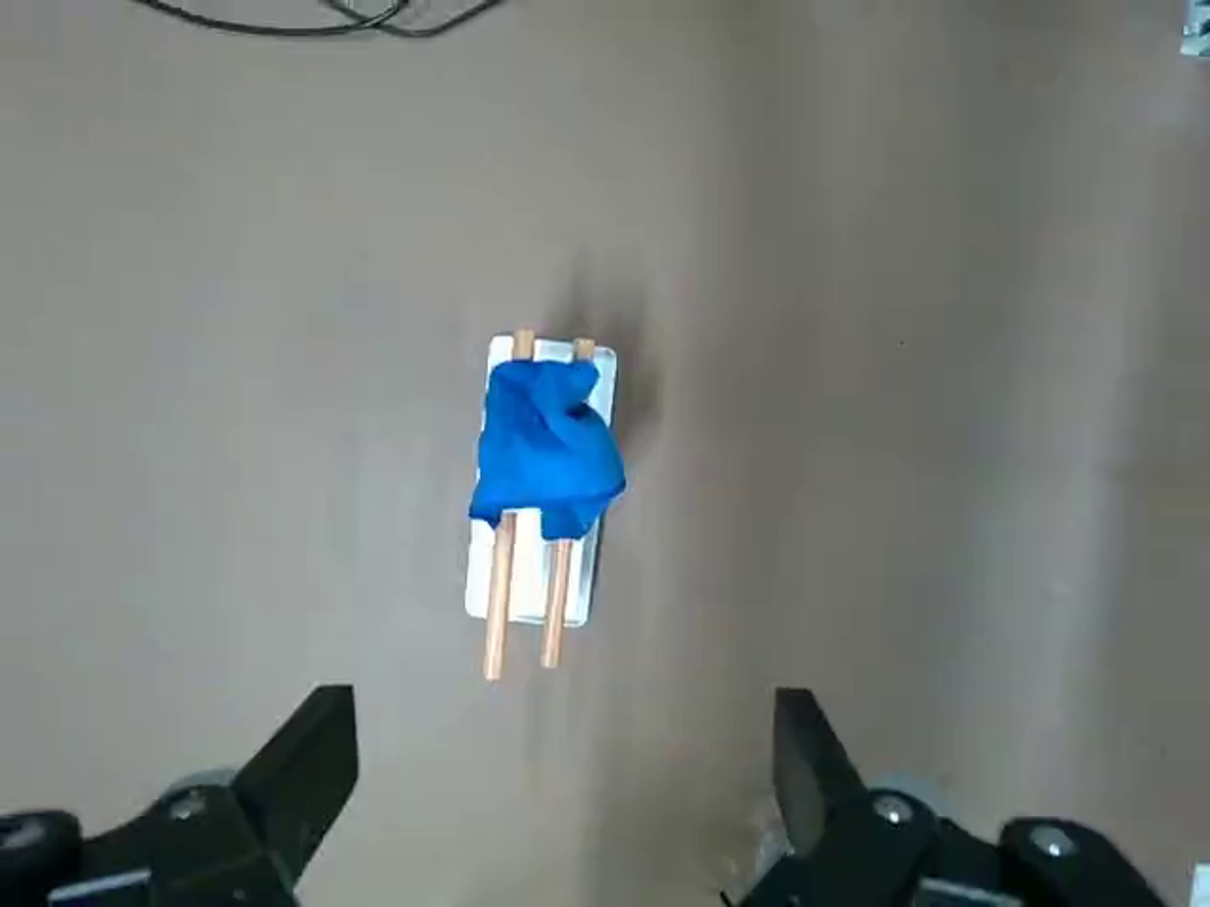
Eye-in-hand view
> Tell me the width of the bright blue rag at (549, 452) in the real world. I need it in m.
0.087m
> From where this photo was taken, how far away is the bright blue rag at (549, 452) in m?
0.432m
